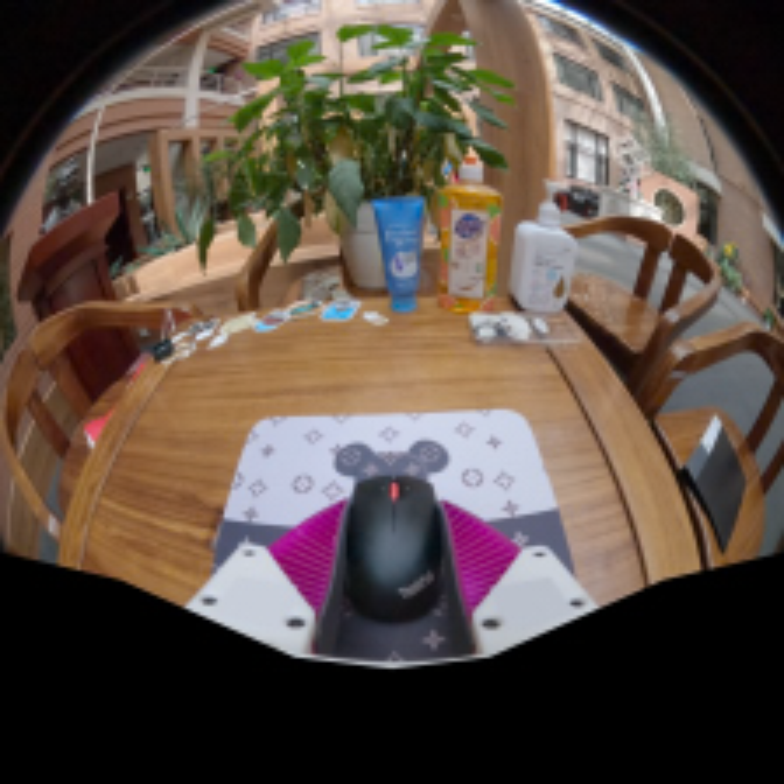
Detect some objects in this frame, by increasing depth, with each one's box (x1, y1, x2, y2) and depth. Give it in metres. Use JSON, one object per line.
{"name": "white patterned mouse pad", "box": [214, 410, 574, 567], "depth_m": 0.230}
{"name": "yellow liquid bottle", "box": [438, 164, 504, 315], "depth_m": 0.314}
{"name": "blue squeeze tube", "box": [371, 196, 424, 312], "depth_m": 0.346}
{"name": "white pump bottle", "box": [511, 203, 578, 315], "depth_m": 0.349}
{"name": "clear plastic bag", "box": [469, 312, 581, 346], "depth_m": 0.363}
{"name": "small sticker", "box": [220, 312, 256, 336], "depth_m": 0.438}
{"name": "small sticker", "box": [322, 301, 360, 322], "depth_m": 0.441}
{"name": "small sticker", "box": [287, 301, 322, 318], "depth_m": 0.451}
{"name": "wooden chair", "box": [564, 217, 721, 396], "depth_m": 0.659}

